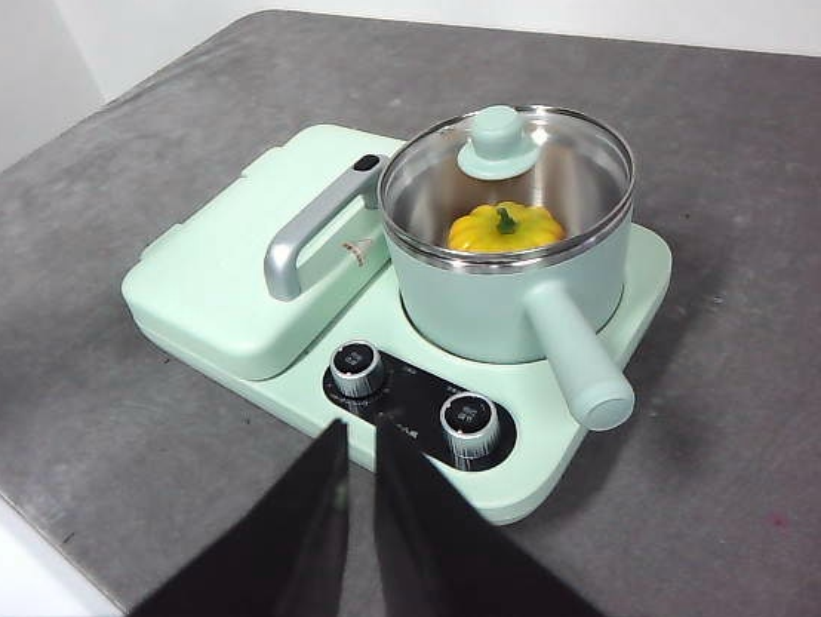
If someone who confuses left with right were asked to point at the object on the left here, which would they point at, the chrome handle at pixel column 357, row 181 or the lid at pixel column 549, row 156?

The lid.

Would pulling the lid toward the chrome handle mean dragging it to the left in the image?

Yes.

